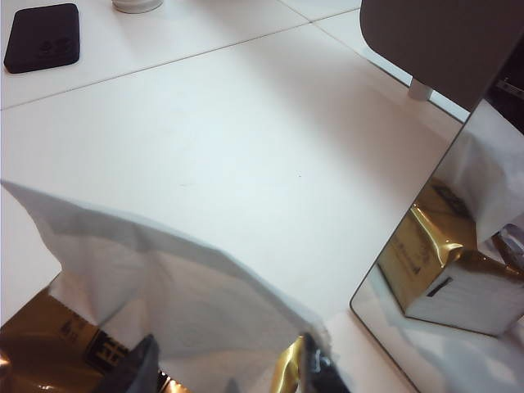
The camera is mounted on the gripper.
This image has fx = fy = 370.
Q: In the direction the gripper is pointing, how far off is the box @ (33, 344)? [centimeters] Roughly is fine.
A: 4 cm
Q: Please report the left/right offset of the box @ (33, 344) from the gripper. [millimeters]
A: left: 95 mm
